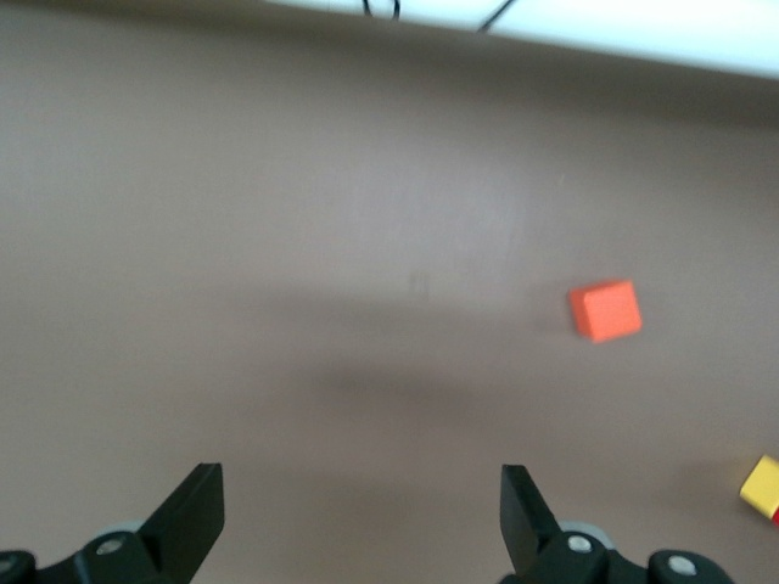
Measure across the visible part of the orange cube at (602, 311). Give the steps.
Physical size ≈ 6.1 cm
Edges: (575, 318), (636, 303)
Size in the image = √((636 − 575)² + (318 − 303)²) = 63 px
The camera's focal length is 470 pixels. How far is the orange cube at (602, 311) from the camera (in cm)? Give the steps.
Distance from the camera = focal length × physical size / size in the image = 470 × 6.1 / 63 = 45.5 cm
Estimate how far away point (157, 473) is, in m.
0.567
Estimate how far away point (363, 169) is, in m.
0.520
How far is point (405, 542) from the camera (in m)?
0.560
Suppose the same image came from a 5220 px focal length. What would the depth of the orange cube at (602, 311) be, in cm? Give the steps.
Distance from the camera = focal length × physical size / size in the image = 5220 × 6.1 / 63 = 505.4 cm
